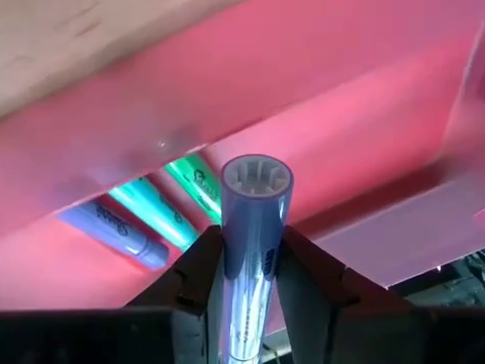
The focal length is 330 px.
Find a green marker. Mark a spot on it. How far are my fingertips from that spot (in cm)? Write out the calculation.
Where the fingertips would meet: at (251, 238), depth ≈ 10.9 cm
Green marker: at (188, 168), depth ≈ 15.2 cm
Ahead = object depth - fingertip depth = 15.2 - 10.9 = 4.3 cm
Right of the fingertips ≈ -2.5 cm
Down from the fingertips ≈ -2.5 cm
Distance = √(ahead² + right² + down²) = √(4.3² + (-2.5)² + (-2.5)²) = 5.6 cm
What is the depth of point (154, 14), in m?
0.112
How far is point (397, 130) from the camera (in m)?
0.199
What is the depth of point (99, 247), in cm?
19.9
